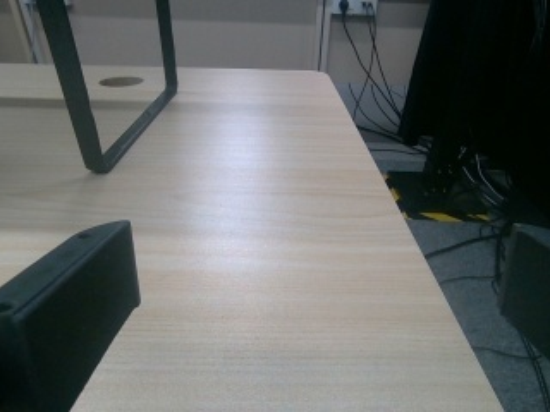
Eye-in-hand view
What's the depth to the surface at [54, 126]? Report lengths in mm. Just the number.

305

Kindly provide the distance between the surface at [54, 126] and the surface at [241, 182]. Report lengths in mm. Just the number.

184

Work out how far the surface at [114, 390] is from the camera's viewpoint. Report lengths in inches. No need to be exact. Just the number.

4

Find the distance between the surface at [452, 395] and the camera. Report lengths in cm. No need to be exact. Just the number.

11

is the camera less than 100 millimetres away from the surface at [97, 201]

No.

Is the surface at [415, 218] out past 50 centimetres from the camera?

Yes.

